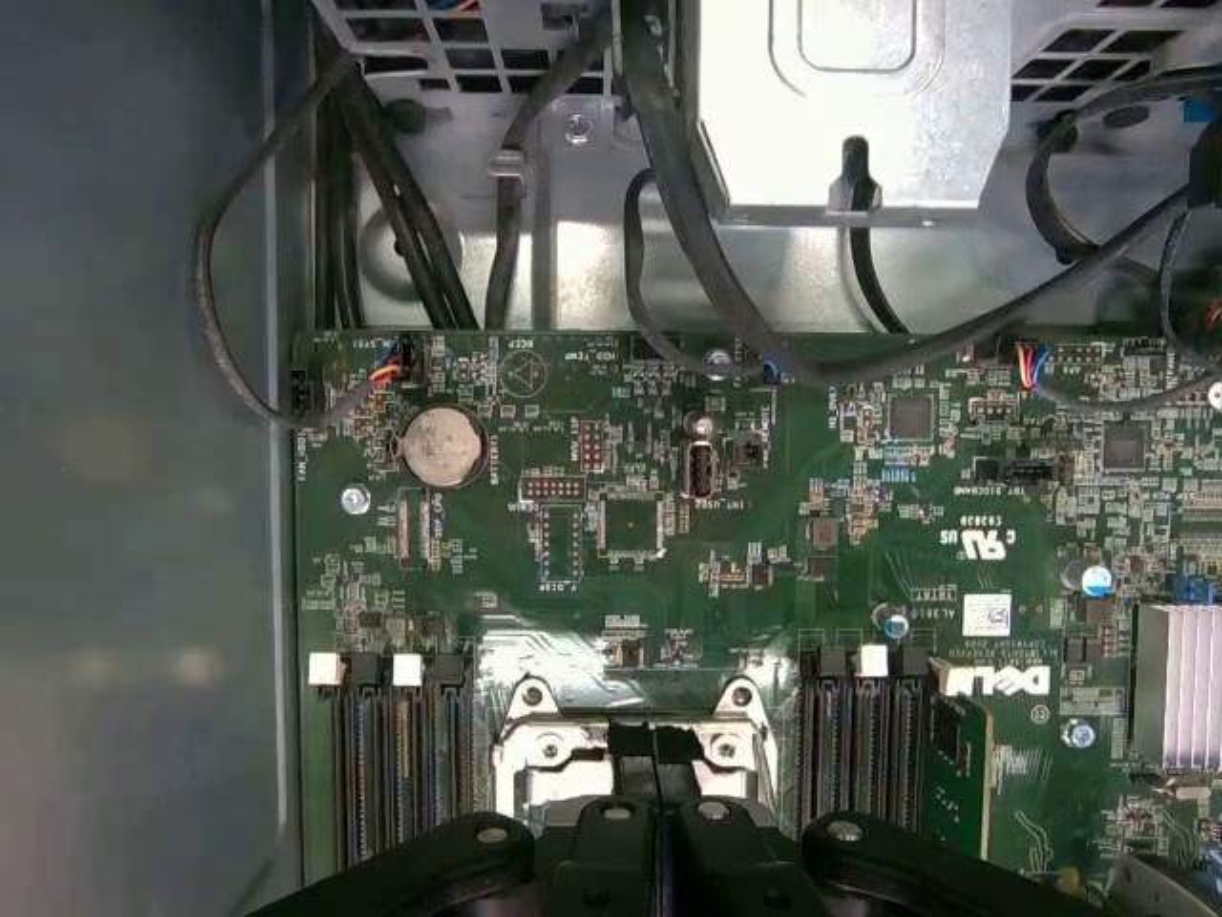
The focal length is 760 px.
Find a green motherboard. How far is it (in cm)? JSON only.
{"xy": [764, 572], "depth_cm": 20.3}
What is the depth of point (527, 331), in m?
0.20
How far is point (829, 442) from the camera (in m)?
0.20
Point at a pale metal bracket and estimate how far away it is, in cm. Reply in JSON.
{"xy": [841, 96], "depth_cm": 11.5}
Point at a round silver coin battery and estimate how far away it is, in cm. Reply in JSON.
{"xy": [442, 446], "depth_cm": 19.5}
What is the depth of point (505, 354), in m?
0.20
